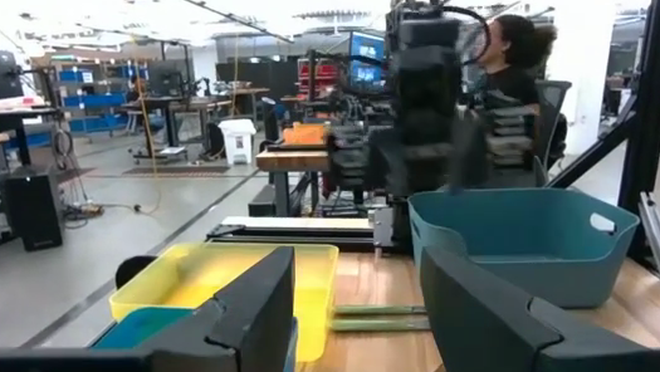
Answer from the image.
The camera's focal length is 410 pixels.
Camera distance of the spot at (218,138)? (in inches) 221.3in
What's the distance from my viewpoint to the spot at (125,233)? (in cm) 327.3cm
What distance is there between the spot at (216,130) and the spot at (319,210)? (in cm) 334.0cm
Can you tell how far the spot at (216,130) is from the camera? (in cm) 558.6cm
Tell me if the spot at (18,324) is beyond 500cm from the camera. no
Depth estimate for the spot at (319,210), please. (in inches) 108.0in
